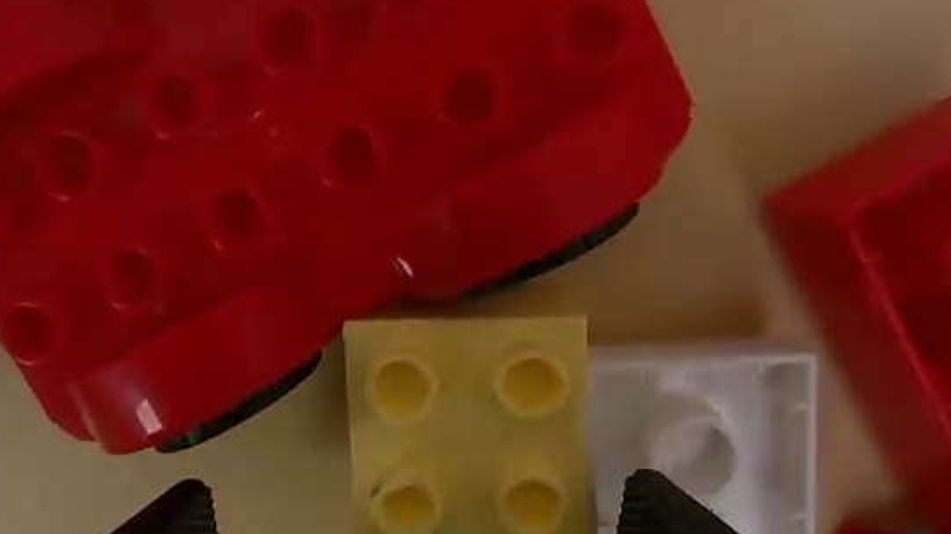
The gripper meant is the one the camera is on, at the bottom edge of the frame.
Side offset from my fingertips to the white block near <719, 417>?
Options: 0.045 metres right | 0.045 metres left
0.045 metres right
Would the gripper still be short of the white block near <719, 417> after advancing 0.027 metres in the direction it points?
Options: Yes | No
No
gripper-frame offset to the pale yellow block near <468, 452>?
0.006 metres right, 0.010 metres up and 0.001 metres forward.
